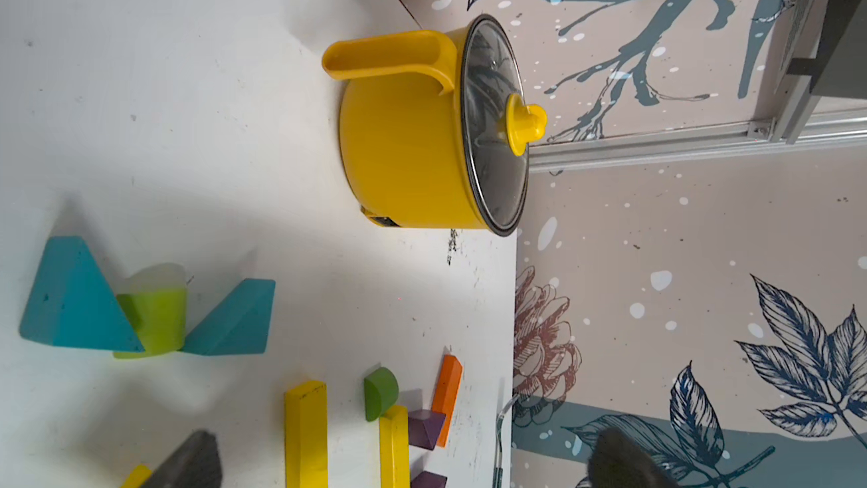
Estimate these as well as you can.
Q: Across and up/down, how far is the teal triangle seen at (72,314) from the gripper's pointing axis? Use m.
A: 0.135 metres to the left and 0.035 metres down
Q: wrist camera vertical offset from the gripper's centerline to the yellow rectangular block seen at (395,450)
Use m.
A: 0.295 metres down
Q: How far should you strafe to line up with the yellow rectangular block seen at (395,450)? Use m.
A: 0.008 metres to the left
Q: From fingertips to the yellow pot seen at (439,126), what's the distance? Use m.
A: approx. 0.249 metres
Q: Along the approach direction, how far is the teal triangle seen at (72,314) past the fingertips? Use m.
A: approx. 0.079 metres
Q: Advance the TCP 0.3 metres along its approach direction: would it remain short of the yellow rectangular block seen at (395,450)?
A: nope
